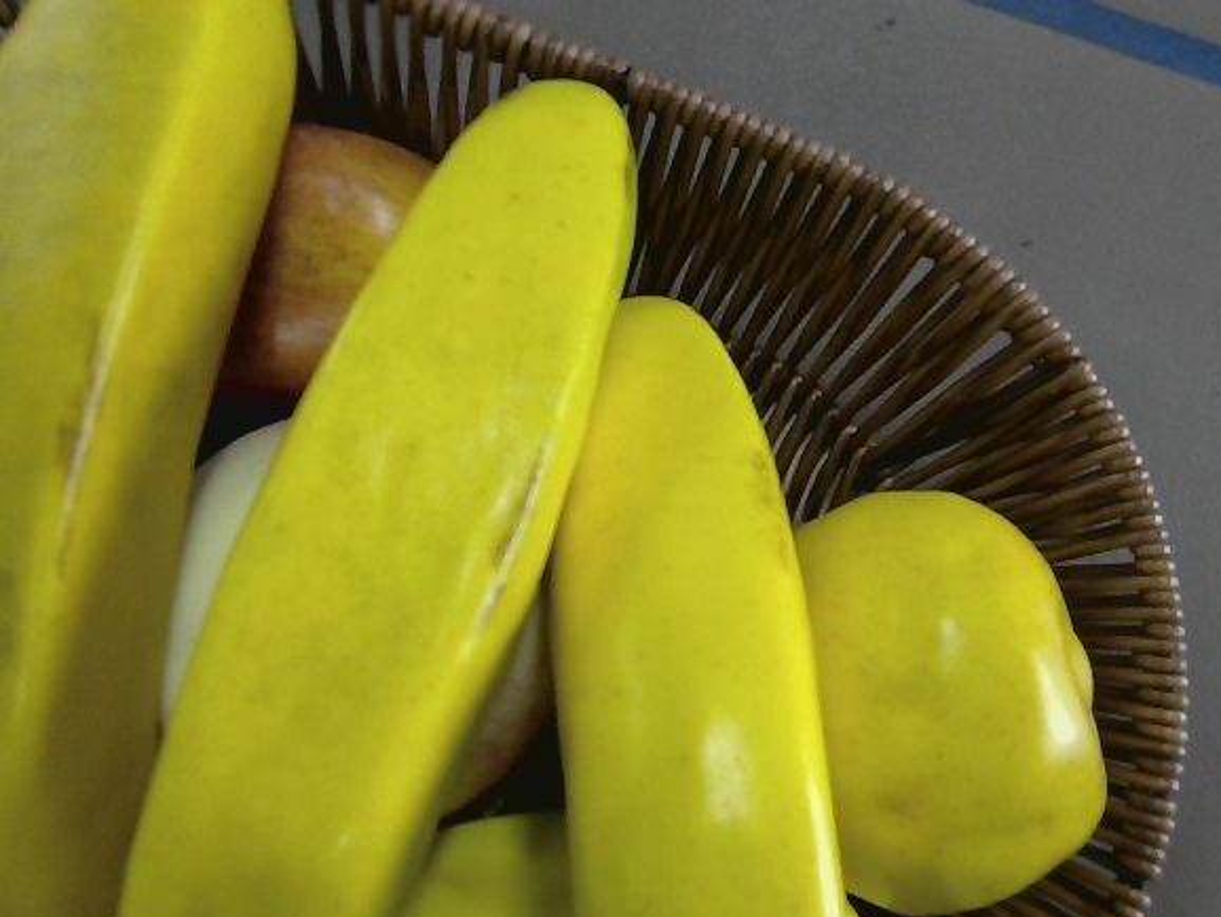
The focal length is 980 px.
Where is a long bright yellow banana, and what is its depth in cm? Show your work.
Position in the image: (683, 649)
Endpoints: (555, 683), (813, 646)
Size in pixels = √((813 - 555)² + (683 - 646)²) = 261 px
Actual size ≈ 3.7 cm
Depth = focal length × actual size / size in pixels = 980 × 3.7 / 261 = 13.9 cm
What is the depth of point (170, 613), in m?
0.15
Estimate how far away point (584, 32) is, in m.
0.24
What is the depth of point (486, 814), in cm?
16.2
